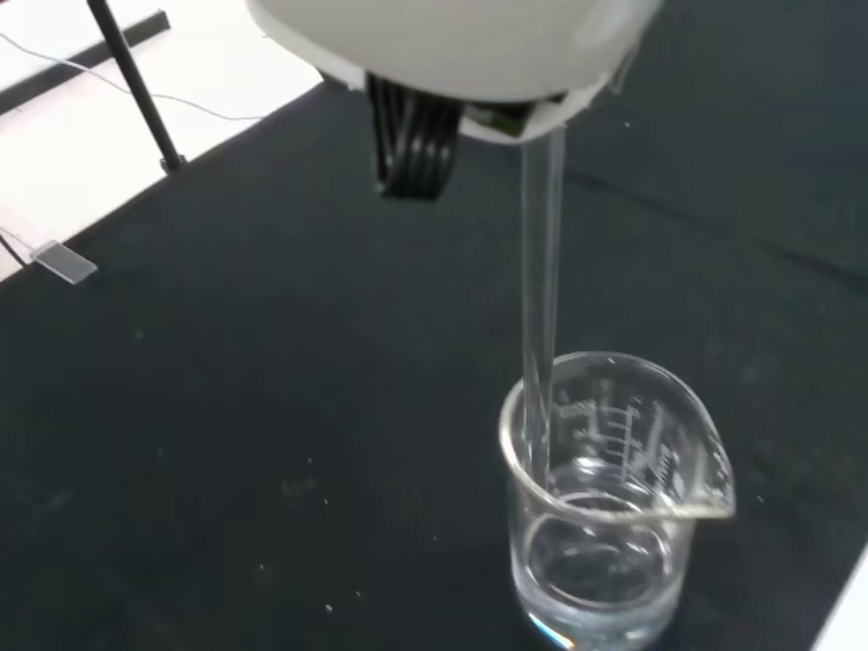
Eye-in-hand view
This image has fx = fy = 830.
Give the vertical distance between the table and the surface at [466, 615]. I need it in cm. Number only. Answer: 0.0
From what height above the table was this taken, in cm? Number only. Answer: 31.7
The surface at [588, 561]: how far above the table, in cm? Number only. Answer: 4.1
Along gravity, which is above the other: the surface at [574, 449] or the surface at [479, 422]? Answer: surface at [574, 449]
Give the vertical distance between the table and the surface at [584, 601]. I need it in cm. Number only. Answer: 4.4
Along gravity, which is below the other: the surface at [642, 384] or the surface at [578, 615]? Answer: surface at [578, 615]
